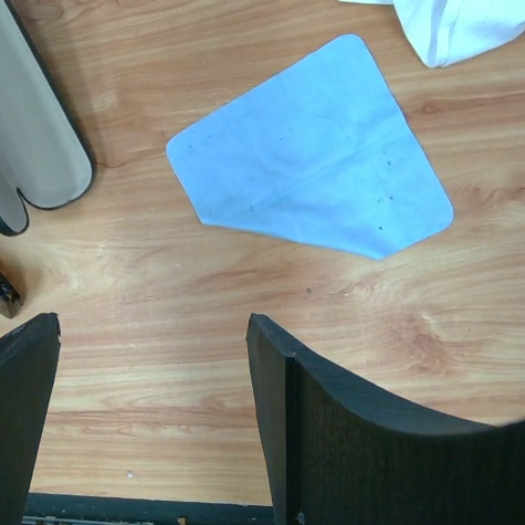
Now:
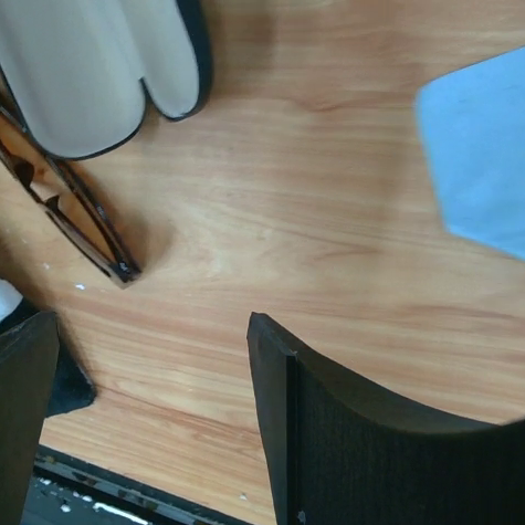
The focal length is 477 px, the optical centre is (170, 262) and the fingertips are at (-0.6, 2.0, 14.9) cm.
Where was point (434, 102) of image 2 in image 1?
[174, 150]
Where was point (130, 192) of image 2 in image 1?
[8, 244]
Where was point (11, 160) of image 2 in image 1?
out of view
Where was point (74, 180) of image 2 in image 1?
out of view
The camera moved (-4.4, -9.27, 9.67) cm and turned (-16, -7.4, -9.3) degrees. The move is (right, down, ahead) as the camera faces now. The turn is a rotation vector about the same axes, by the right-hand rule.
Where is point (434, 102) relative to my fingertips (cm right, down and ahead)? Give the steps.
In image 1: (174, 150)
Lens distortion: small
With the camera's turn undone = (174, 150) rotated by (16, 7.4, 9.3) degrees = (273, 1)
Shift in x = 273 - 434 = -161 px
Pixels from centre = 273 - 170 = 103 px
Depth = (focal length * move right - pixels from centre * move ahead) / shift = (477 * (-4.4) - 103 * 9.67) / (-161) = (-2098.8 - 996.01) / (-161) = -3094.81 / (-161) = 19.2 cm
Right of the camera ~ 10.7 cm
Down from the camera ~ -6.6 cm
Offset = (right, down, depth) - fingertips = (10.7, -6.6, 19.2) - (-0.6, 2.0, 14.9) = (11.3, -8.6, 4.3) cm
If I closed now, would that point be between the fingertips? no
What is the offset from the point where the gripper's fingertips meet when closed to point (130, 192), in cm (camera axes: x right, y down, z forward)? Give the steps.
In image 1: (8, 244)
Lens distortion: small
With the camera's turn undone = (8, 244) rotated by (16, 7.4, 9.3) degrees = (83, 87)
Shift in y = 87 - 192 = -105 px
Pixels from centre = 87 - 262 = -175 px
Depth = (focal length * move down - pixels from centre * move ahead) / shift = (477 * (-9.27) - (-175) * 9.67) / (-105) = (-4421.79 - (-1692.25)) / (-105) = -2729.54 / (-105) = 26.0 cm
Right of the camera = (x - centre x) * depth / focal length = (130 - 170) * 26.0 / 477 = -2.2 cm
Down from the camera = (y - centre y) * depth / focal length = (192 - 262) * 26.0 / 477 = -3.8 cm
Offset = (right, down, depth) - fingertips = (-2.2, -3.8, 26.0) - (-0.6, 2.0, 14.9) = (-1.6, -5.8, 11.1) cm
If I closed now, would that point be between the fingertips? no
